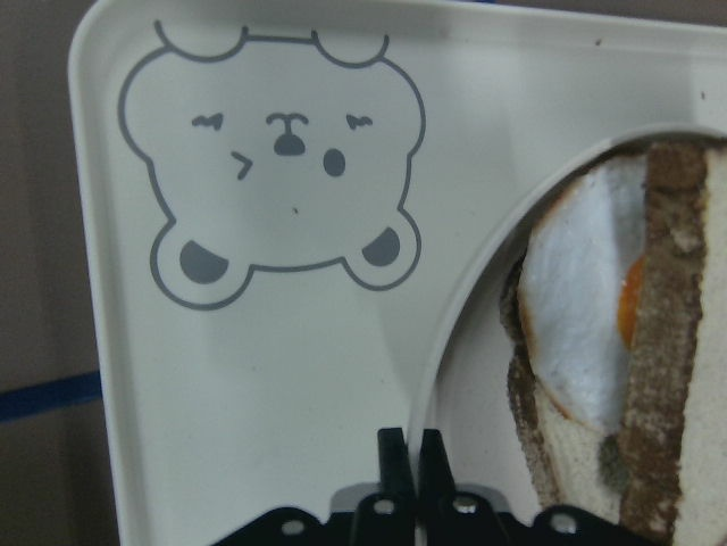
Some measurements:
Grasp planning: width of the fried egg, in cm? It's about 3.1 cm across.
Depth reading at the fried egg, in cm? Roughly 16.9 cm.
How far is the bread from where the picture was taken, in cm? It's roughly 15.6 cm from the lens.
